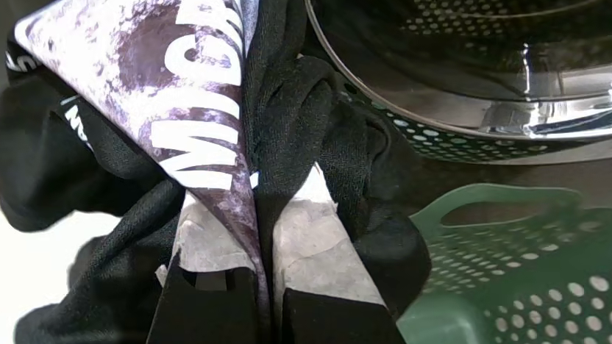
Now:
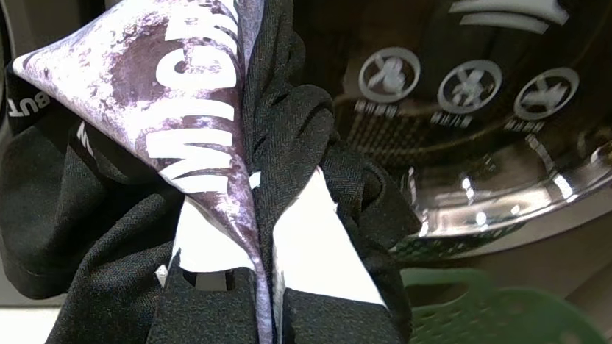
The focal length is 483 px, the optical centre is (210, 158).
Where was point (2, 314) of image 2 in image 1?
out of view
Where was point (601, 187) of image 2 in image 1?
out of view
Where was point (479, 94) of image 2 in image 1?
out of view
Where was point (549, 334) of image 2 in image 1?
out of view
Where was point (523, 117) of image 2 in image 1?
out of view
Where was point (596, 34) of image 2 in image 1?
out of view
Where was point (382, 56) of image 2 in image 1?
out of view
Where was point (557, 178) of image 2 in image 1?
out of view
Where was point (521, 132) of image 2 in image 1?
out of view
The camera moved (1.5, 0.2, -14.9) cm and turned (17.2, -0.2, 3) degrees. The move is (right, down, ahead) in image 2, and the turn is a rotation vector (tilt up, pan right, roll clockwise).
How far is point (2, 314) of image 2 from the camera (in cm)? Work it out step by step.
Match in image 1: out of view, so can't triangulate
Estimated depth: about 84.2 cm
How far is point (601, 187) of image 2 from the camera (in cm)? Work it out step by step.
Match in image 1: out of view, so can't triangulate
Estimated depth: about 50.7 cm
